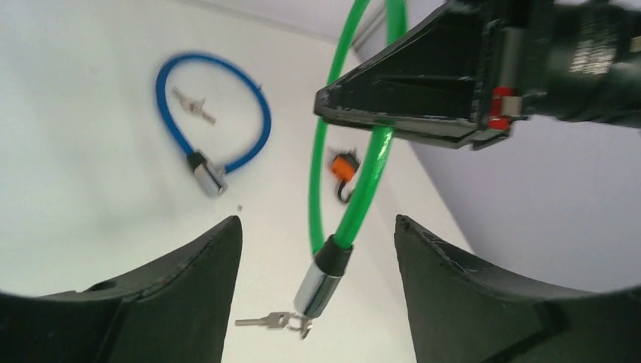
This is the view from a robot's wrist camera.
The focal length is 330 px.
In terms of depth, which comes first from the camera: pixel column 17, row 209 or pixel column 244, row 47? Pixel column 17, row 209
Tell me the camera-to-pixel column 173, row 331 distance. 8.0 cm
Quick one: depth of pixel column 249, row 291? 37.5 cm
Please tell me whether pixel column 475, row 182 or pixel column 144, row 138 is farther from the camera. Pixel column 475, row 182
